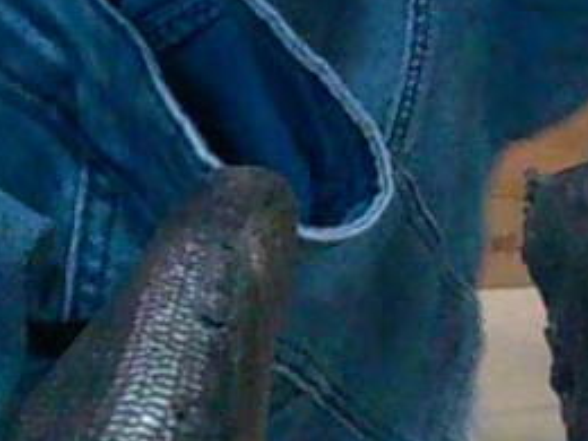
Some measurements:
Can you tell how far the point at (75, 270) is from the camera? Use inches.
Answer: 8.6
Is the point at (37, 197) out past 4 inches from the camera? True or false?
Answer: True.
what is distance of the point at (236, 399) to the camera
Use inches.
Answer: 2.6
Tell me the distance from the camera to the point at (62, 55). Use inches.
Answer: 8.1
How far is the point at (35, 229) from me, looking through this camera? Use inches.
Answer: 8.3
